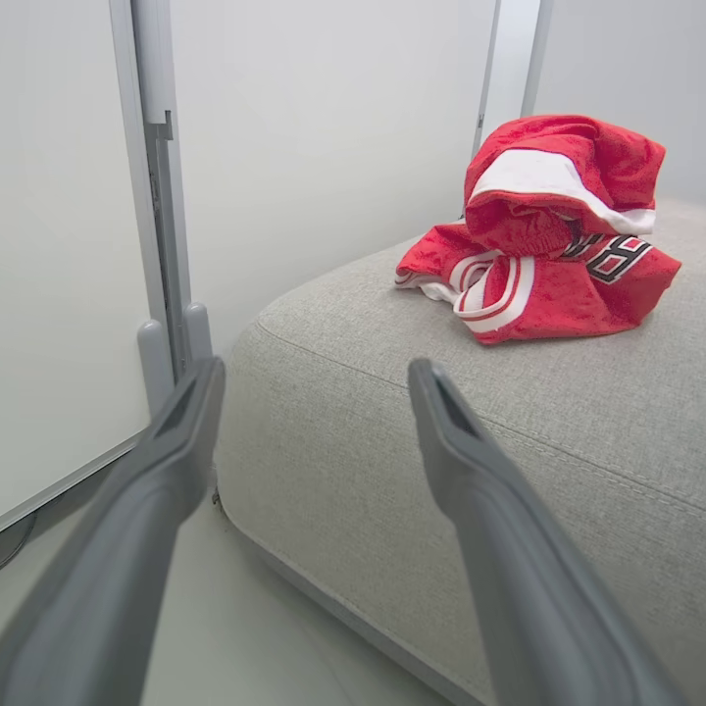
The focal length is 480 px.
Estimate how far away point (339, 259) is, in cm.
100.5
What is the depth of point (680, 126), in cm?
100.7
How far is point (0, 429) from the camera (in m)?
0.528
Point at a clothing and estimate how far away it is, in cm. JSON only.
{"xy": [543, 268], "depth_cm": 35.8}
